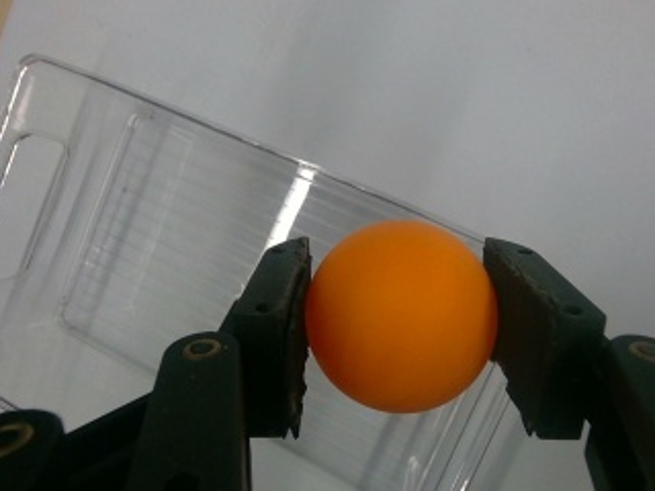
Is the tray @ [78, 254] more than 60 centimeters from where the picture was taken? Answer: No
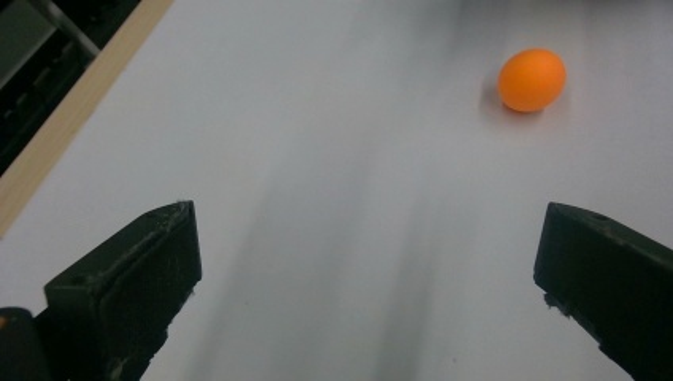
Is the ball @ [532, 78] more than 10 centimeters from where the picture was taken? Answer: Yes
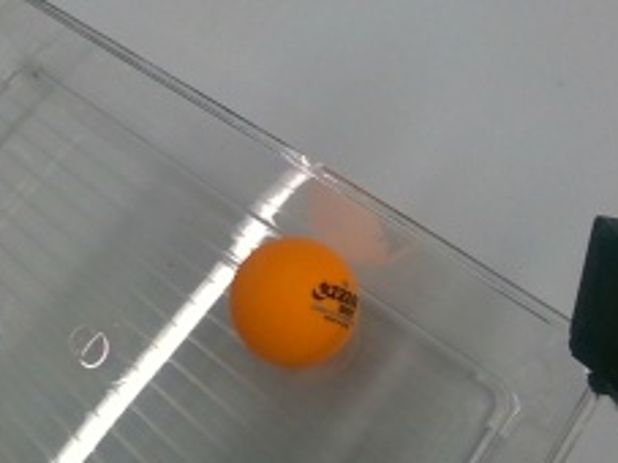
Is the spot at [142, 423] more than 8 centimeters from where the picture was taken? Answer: Yes
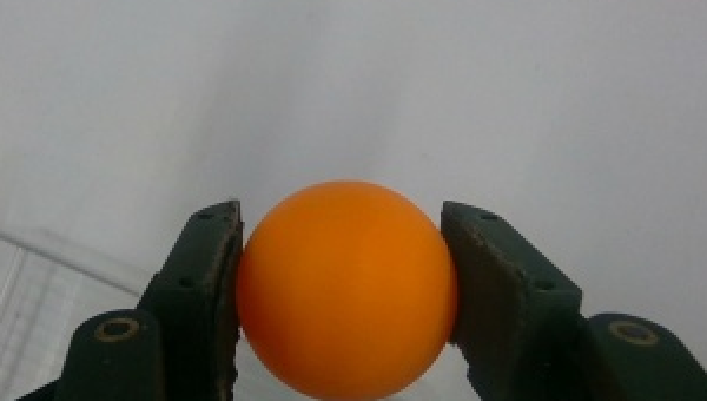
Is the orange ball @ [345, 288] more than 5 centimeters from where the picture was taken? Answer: Yes
